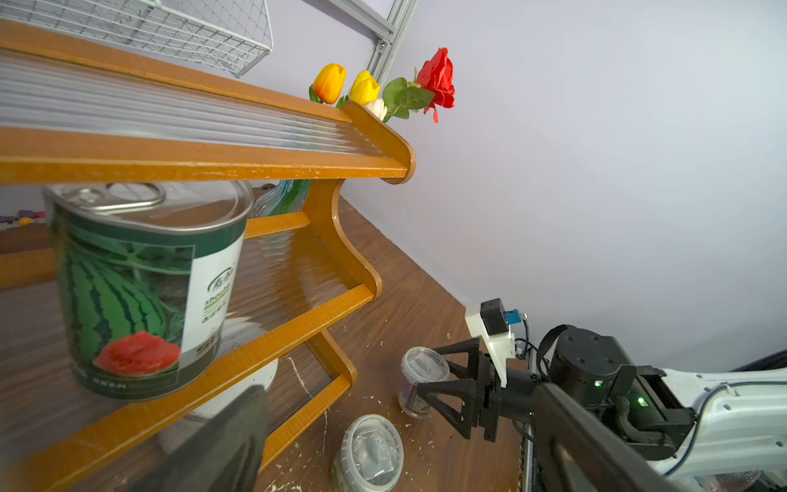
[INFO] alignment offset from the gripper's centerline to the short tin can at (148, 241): left by 10 cm, then up by 4 cm
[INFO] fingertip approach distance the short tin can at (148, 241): 4 cm
